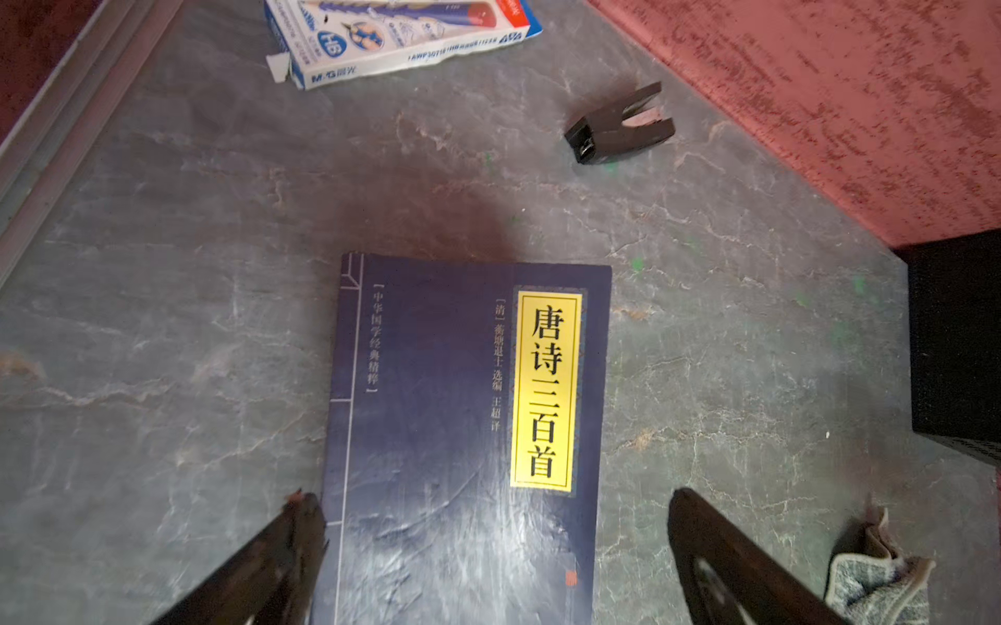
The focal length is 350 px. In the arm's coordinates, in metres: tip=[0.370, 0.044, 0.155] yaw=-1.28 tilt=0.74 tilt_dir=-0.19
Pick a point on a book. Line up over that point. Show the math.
Book: at (460, 405)
Where the gripper would land: (430, 449)
Gap right in the image ≈ 0.014 m
Gap up in the image ≈ 0.020 m
Image right, in the arm's axes = (cos(yaw), sin(yaw)) = (cos(-1.28), sin(-1.28)) = (0.287, -0.958)
Image up, in the arm's axes = (-sin(yaw), cos(yaw)) = (0.958, 0.287)
Move = gap right × image right + gap up × image up = 0.014 × (0.287, -0.958) + 0.020 × (0.958, 0.287) = (0.023, -0.008) m
Target = tip + move = (0.370, 0.044) + (0.023, -0.008) = (0.393, 0.036) m
Distance to move = √(0.023² + (-0.008)²) = 0.024 m
Lined up to begin with (within 0.02 m)? 0.024 ≥ 0.02, so no
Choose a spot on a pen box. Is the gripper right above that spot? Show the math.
Pen box: at (400, 38)
Where the gripper would land: (430, 449)
Gap right in the image ≈ -0.018 m
Gap up in the image ≈ 0.247 m
Image right, in the arm's axes = (cos(yaw), sin(yaw)) = (cos(-1.28), sin(-1.28)) = (0.287, -0.958)
Image up, in the arm's axes = (-sin(yaw), cos(yaw)) = (0.958, 0.287)
Move = gap right × image right + gap up × image up = -0.018 × (0.287, -0.958) + 0.247 × (0.958, 0.287) = (0.231, 0.088) m
Target = tip + move = (0.370, 0.044) + (0.231, 0.088) = (0.601, 0.132) m
Distance to move = √(0.231² + 0.088²) = 0.247 m
Lined up (within 0.02 m)? 0.247 ≥ 0.02, so no
